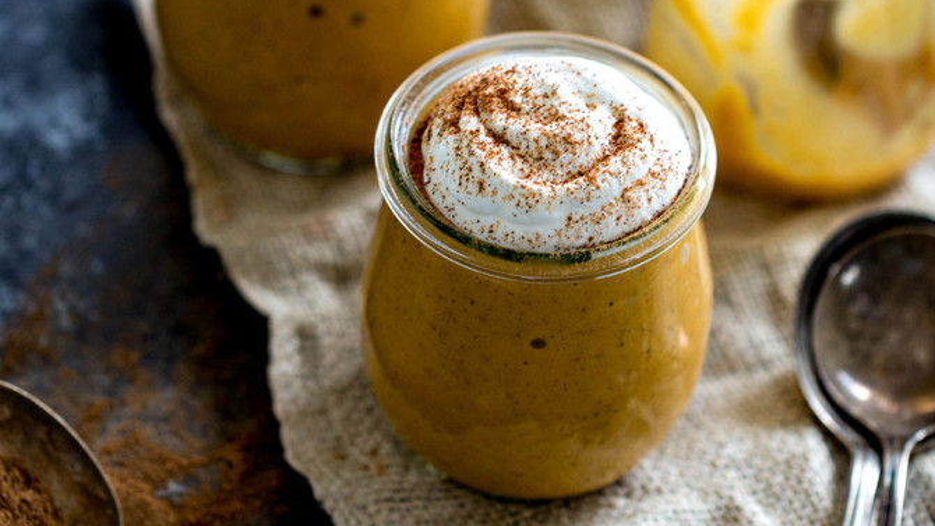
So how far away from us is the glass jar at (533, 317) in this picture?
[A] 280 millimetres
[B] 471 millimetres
B
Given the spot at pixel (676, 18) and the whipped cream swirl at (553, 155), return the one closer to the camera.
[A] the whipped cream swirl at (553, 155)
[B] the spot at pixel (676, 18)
A
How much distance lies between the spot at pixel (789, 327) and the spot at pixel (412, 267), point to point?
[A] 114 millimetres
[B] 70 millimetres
A
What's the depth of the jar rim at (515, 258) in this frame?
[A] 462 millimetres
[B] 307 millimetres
A
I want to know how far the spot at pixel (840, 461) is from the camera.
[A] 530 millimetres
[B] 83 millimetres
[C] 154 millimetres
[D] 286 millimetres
A
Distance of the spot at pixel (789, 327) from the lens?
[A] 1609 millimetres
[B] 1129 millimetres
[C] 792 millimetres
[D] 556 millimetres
D
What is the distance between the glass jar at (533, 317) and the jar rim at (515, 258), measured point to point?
16 millimetres
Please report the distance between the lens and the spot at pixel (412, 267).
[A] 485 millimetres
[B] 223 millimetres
A
